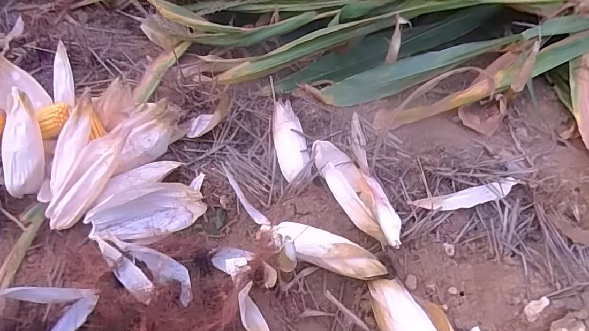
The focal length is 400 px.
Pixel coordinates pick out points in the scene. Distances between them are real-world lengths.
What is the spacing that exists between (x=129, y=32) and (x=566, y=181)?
1.200 metres

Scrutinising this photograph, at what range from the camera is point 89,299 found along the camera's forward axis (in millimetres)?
643

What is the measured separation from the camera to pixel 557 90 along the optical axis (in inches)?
42.32

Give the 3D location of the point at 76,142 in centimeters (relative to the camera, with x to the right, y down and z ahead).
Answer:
(-42.9, -4.6, 78.7)

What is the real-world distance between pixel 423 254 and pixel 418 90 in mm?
435

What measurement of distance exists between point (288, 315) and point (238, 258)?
0.448 ft

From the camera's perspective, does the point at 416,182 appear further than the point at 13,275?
Yes

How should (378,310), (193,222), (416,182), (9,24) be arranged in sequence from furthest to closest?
1. (9,24)
2. (416,182)
3. (193,222)
4. (378,310)

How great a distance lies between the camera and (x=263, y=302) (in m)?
0.704

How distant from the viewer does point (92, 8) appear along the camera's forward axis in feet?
4.021

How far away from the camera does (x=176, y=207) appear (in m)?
0.793

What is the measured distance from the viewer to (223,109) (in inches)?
34.89

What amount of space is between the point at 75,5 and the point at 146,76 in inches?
16.94

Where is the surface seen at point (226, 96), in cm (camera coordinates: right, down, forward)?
(-15.1, -15.3, 88.3)

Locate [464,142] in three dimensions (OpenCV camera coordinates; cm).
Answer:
(39.6, -5.3, 92.9)

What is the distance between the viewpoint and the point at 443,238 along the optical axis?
825mm

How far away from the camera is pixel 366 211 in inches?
29.16

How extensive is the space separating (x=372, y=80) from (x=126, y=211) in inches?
25.37

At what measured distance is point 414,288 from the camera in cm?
73.3

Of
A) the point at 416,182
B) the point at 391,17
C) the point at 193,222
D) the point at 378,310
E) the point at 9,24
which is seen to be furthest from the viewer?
the point at 9,24

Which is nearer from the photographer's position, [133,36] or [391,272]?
[391,272]

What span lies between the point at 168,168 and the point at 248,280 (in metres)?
0.277
